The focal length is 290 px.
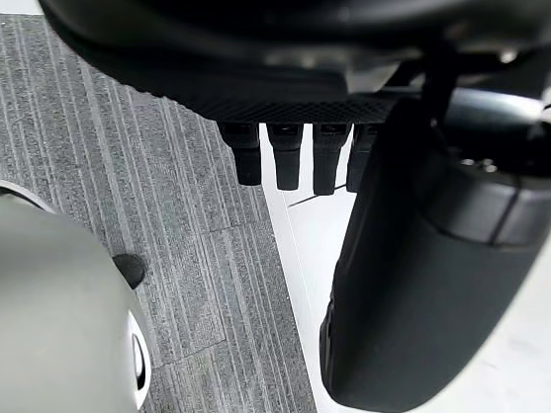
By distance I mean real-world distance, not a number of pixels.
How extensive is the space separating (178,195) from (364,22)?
587mm

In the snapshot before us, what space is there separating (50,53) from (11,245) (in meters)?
0.559

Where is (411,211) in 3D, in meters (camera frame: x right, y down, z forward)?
(0.023, 0.001, 0.049)

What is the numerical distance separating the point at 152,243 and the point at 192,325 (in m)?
0.172

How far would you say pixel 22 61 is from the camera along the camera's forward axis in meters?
0.533

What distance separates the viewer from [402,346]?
0.202ft

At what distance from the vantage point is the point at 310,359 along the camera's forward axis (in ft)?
2.030

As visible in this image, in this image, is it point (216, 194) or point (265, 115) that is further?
point (216, 194)

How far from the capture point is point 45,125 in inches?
21.06

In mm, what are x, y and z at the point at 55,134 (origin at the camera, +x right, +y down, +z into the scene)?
(-368, -121, 538)

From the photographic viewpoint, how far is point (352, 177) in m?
0.131

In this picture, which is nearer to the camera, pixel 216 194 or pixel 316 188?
pixel 316 188

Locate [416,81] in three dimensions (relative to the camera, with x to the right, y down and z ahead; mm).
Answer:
(27, -24, 54)

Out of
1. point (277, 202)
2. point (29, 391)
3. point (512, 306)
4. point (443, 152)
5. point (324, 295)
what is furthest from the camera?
point (277, 202)

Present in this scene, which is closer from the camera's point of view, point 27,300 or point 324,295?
point 27,300

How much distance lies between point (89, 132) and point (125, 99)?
0.089 meters

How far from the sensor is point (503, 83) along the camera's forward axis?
0.043 metres

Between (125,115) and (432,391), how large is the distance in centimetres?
63.5

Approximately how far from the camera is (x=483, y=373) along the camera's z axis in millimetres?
268

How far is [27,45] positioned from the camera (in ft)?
1.761

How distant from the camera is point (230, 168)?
0.638 m

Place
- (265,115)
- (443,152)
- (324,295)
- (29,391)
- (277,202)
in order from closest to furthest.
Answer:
1. (443,152)
2. (265,115)
3. (29,391)
4. (324,295)
5. (277,202)

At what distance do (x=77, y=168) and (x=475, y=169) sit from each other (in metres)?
0.624
